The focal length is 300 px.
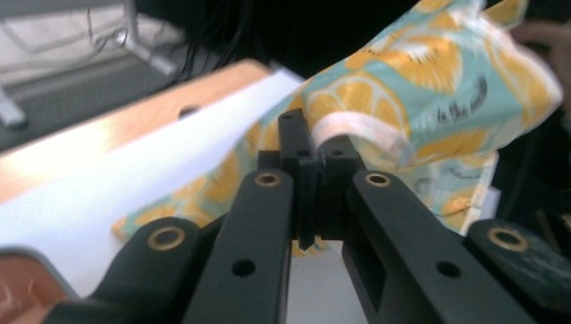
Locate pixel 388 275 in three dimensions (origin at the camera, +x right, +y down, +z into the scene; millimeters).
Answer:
(21, 23, 62)

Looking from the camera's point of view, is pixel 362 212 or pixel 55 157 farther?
pixel 55 157

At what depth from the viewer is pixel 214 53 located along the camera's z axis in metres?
1.766

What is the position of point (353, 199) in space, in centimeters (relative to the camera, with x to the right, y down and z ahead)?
(1.8, 1.0, 8.1)

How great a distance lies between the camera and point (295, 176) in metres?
0.089

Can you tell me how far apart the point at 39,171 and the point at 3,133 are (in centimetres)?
113.2

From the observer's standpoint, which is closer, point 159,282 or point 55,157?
point 159,282

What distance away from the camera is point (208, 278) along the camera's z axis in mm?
52

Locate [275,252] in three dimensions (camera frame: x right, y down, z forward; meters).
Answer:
(-0.002, 0.017, 0.058)

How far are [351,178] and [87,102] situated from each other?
166.0cm

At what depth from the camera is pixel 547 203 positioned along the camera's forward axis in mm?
919

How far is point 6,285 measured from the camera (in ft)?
0.802

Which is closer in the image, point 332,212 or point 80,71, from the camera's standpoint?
point 332,212

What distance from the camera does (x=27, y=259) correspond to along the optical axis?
23.3cm

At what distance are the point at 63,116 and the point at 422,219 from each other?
1.625 m

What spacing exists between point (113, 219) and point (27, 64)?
1.695 m

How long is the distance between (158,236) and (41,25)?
2.389m

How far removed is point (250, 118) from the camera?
1.764ft

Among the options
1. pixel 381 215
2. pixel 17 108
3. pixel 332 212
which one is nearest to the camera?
pixel 381 215

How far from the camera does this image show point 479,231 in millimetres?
64

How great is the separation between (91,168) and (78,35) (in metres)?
1.895

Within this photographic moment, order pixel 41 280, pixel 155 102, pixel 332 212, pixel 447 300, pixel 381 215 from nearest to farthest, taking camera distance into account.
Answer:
pixel 447 300 < pixel 381 215 < pixel 332 212 < pixel 41 280 < pixel 155 102

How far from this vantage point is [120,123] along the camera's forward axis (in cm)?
48.7
